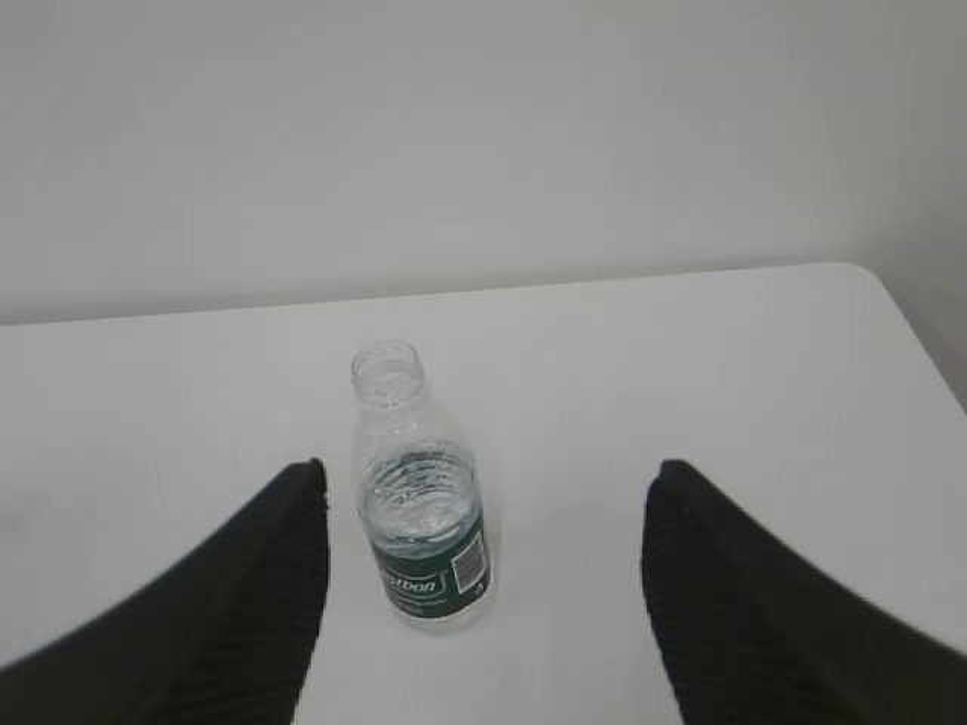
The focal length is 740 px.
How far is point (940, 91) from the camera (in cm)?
51.8
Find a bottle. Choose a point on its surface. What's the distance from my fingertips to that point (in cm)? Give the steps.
Where the fingertips would meet: at (479, 490), depth ≈ 12.1 cm
Bottle: at (414, 468), depth ≈ 33.9 cm
Forward = object depth - fingertip depth = 33.9 - 12.1 = 21.8 cm
Right of the fingertips ≈ -3.2 cm
Down from the fingertips ≈ 3.6 cm
Distance = √(forward² + right² + down²) = √(21.8² + (-3.2)² + 3.6²) = 22.3 cm
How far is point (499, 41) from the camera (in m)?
0.51
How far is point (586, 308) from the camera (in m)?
0.60
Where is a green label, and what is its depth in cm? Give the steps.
Position in the image: (431, 588)
Opposite edges: (386, 588), (489, 558)
Size in pixels = √((489 - 386)² + (588 - 558)²) = 107 px
True size ≈ 5.3 cm
Distance = focal length · true size / size in pixels = 740 · 5.3 / 107 = 36.7 cm
